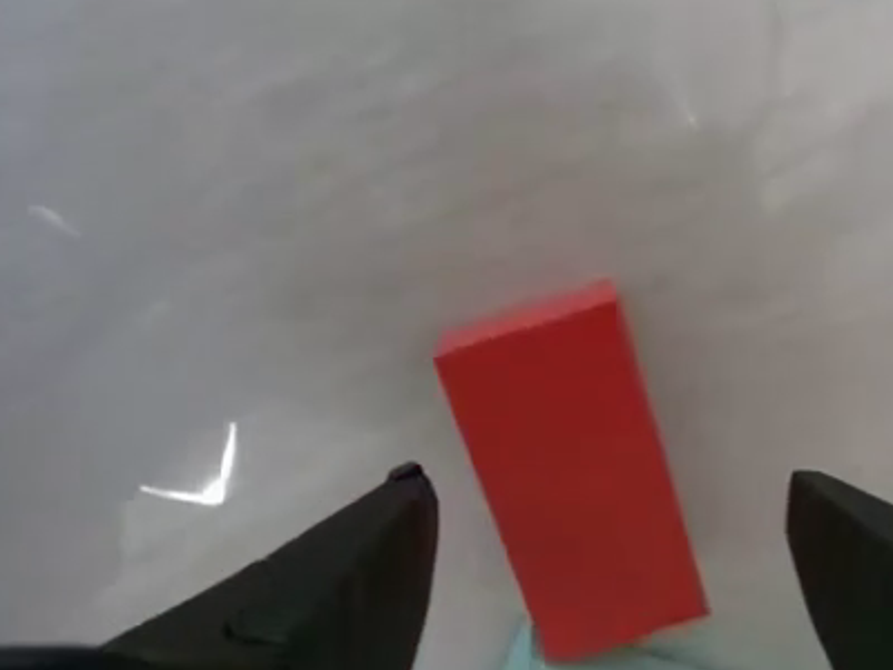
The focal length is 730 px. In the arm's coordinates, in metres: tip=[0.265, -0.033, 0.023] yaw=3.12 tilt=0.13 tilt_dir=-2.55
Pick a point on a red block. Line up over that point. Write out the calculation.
Red block: pixel (568, 467)
Going straight down, the gripper lands at: (609, 481)
Error right in the image ≈ -0.007 m
Error up in the image ≈ 0.003 m
Image right, in the arm's axes = (cos(yaw), sin(yaw)) = (cos(3.12), sin(3.12)) = (-1.000, 0.022)
Image up, in the arm's axes = (-sin(yaw), cos(yaw)) = (-0.022, -1.000)
Move = error right × image right + error up × image up = -0.007 × (-1.000, 0.022) + 0.003 × (-0.022, -1.000) = (0.007, -0.003) m
Target = tip + move = (0.265, -0.033) + (0.007, -0.003) = (0.272, -0.036) m
Distance to move = √(0.007² + (-0.003)²) = 0.008 m
Already lined up (within 0.02 m)? 0.008 < 0.02, so yes
